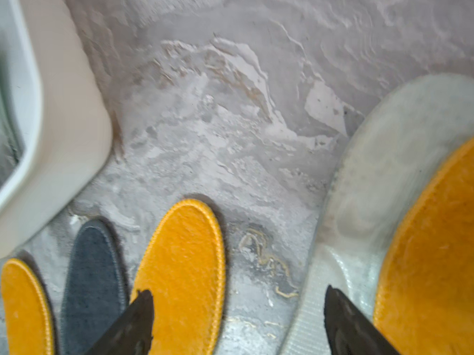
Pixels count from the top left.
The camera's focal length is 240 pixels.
> To center the gripper on the fuzzy orange insole at x=181, y=272, go left or right?
Left
> Give the distance from the end effector fingertips to the pale translucent insole at x=438, y=110. In cm, please.
13.0 cm
> What's the along-axis gap between the gripper tips and the fuzzy orange insole at x=181, y=272 in cm?
6.4 cm
